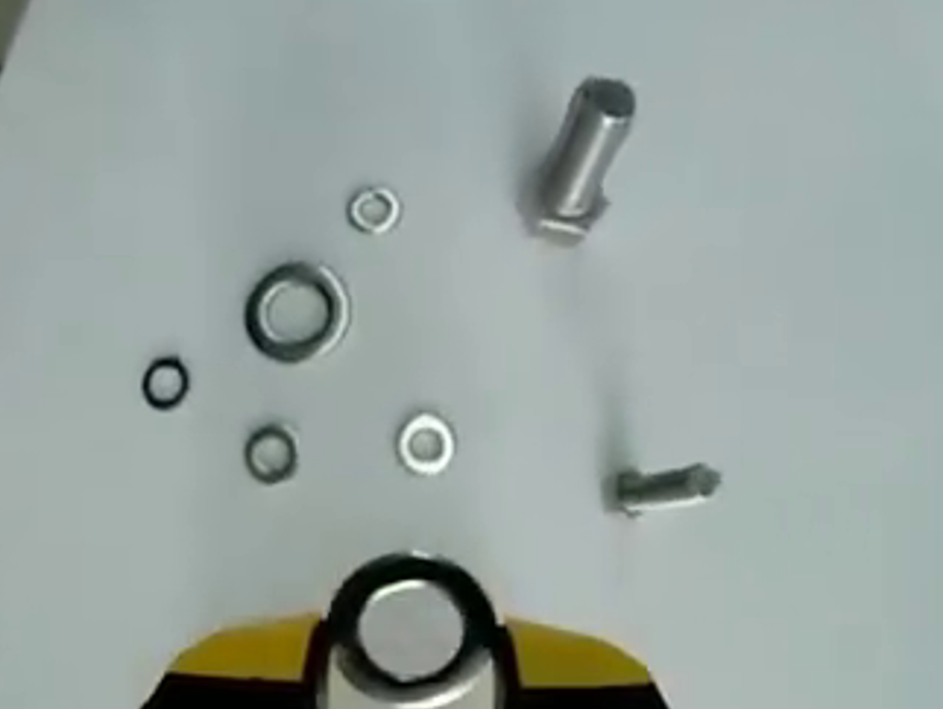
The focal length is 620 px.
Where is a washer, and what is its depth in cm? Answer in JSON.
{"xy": [291, 276], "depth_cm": 21.3}
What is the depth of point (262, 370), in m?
0.205
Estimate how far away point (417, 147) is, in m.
0.227
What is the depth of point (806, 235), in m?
0.215
